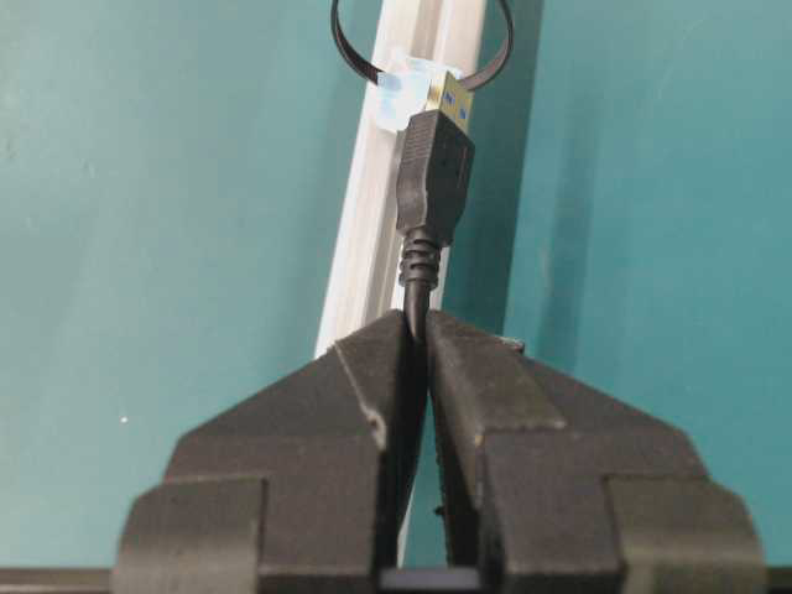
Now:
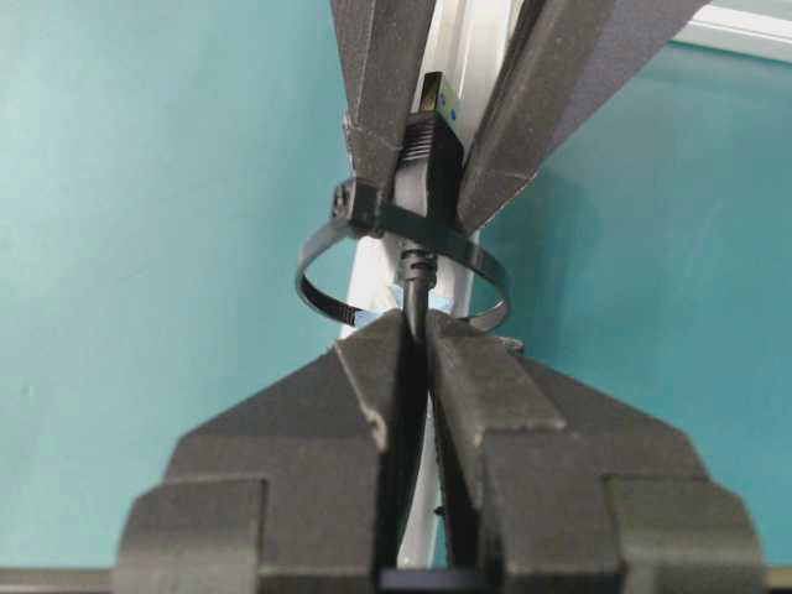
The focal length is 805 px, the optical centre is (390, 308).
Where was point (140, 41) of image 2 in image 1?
out of view
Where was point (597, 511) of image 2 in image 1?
on the gripper
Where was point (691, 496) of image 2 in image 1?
on the gripper
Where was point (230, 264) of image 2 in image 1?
[264, 68]
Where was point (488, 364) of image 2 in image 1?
on the gripper
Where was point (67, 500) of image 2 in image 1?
[126, 255]
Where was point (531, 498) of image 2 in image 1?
on the gripper
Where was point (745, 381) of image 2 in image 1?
[716, 169]
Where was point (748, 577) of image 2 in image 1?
on the gripper
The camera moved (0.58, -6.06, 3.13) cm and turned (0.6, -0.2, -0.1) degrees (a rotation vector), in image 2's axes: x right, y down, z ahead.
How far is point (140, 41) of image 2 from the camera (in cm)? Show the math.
In image 1: out of view, so can't triangulate
Depth by eye ~ 24.3 cm
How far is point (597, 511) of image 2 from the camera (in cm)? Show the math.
In image 1: it moves with the camera, so can't triangulate
Depth by eye ~ 6.9 cm
